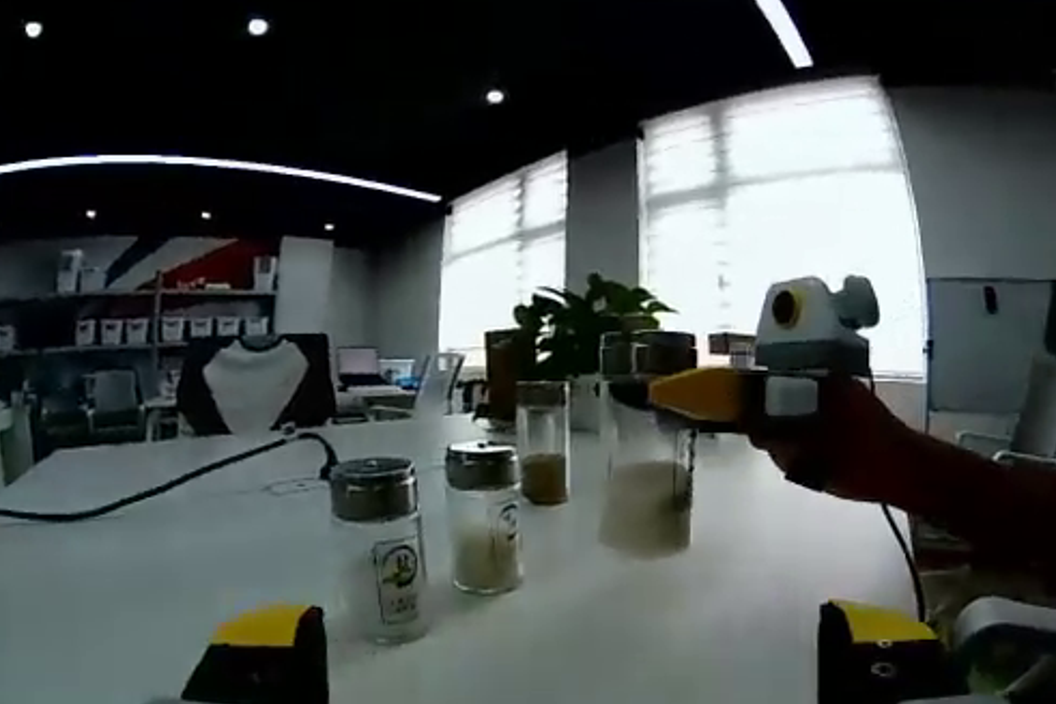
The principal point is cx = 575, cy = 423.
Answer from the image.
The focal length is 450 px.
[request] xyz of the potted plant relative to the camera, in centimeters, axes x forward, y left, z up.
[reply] 103.9, 2.6, 20.5
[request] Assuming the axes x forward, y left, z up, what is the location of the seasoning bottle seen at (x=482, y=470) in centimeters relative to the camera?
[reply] 24.9, 5.2, -3.2
